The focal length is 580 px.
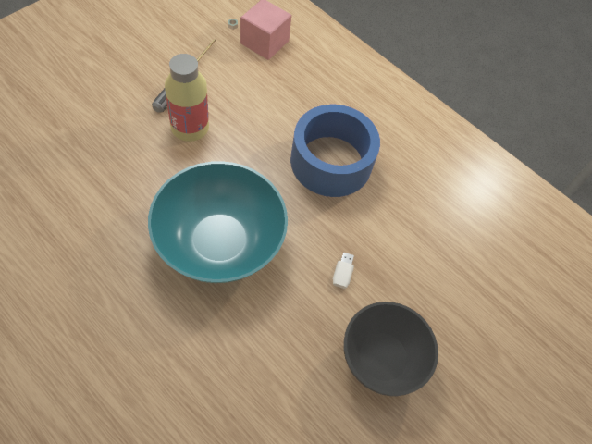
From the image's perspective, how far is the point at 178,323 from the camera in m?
0.58

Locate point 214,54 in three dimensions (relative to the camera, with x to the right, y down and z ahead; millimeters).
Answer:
(-108, -222, 768)

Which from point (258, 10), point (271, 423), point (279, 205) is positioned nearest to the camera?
point (271, 423)

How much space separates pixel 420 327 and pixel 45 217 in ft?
1.35

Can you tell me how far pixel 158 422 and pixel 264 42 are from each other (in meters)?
0.48

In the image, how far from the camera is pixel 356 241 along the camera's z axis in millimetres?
649

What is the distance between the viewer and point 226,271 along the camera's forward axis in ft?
1.99

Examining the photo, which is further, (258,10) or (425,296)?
(258,10)

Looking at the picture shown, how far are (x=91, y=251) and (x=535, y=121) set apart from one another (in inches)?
68.52

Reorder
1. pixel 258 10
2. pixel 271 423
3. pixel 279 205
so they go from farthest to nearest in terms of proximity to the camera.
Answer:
pixel 258 10, pixel 279 205, pixel 271 423

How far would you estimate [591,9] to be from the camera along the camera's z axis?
90.04 inches

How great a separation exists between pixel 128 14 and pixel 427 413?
0.63 metres

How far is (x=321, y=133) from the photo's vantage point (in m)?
0.71

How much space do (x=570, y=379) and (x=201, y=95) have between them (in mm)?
490

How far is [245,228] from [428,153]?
0.25m

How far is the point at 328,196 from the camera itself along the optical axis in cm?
67.5

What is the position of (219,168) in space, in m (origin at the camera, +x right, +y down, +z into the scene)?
(-0.083, -0.058, 0.633)

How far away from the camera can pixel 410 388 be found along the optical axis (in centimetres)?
54.6

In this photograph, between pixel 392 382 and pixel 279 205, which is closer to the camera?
pixel 392 382

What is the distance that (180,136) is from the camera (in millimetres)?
689

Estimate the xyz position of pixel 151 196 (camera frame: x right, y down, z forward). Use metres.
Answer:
(-0.163, -0.029, 0.653)

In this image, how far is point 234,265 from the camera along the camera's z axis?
615 millimetres
